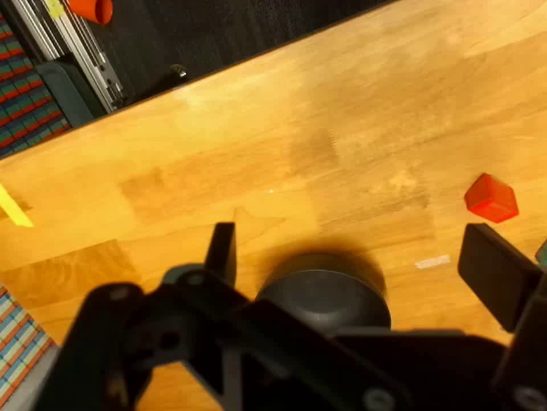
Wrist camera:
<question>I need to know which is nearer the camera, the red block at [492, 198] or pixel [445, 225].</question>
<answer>red block at [492, 198]</answer>
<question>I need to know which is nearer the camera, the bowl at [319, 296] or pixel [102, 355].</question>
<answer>pixel [102, 355]</answer>
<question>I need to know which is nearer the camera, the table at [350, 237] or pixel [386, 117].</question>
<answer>pixel [386, 117]</answer>
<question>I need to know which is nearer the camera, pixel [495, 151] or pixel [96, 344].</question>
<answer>pixel [96, 344]</answer>
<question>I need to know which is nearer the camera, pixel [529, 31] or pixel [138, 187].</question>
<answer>pixel [529, 31]</answer>
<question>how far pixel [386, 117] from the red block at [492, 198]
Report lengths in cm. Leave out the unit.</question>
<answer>13.7</answer>
